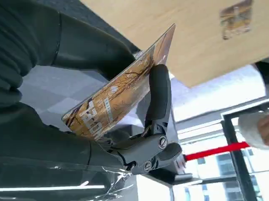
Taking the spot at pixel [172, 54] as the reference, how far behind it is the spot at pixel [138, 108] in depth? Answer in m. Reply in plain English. From the camera, the spot at pixel [138, 108] is more distant than the spot at pixel [172, 54] by 0.97 metres.
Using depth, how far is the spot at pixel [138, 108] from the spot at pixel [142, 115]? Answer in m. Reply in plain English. A straight line from the spot at pixel [138, 108] to the spot at pixel [142, 115] would be 0.07 metres long.
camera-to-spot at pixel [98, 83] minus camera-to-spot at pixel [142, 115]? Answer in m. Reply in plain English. The offset in depth of the spot at pixel [98, 83] relative to the spot at pixel [142, 115] is 0.61 metres.
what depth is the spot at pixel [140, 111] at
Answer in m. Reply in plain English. Seen from the camera, the spot at pixel [140, 111] lies at a depth of 1.35 metres.
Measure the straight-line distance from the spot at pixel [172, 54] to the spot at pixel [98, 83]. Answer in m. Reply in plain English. A straight line from the spot at pixel [172, 54] to the spot at pixel [98, 83] would be 1.61 metres long.
